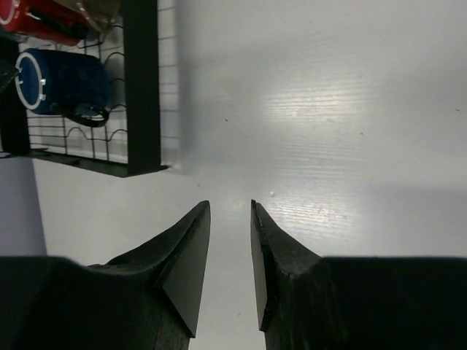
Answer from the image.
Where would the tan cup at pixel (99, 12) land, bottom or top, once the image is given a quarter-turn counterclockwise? Bottom
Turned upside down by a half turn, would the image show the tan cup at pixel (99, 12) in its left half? No
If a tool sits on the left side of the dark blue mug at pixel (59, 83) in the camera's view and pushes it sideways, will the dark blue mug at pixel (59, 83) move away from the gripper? No
